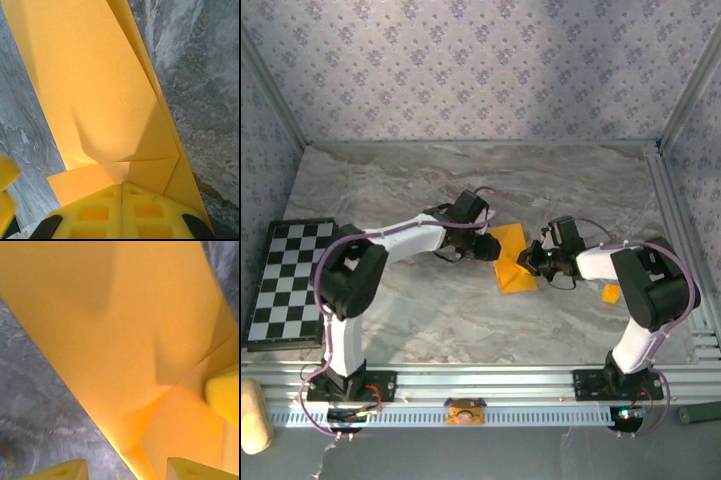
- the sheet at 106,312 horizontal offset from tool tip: left 0.9 cm
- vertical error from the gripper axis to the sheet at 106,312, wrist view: up 4.5 cm
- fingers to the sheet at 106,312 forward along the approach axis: 5.2 cm
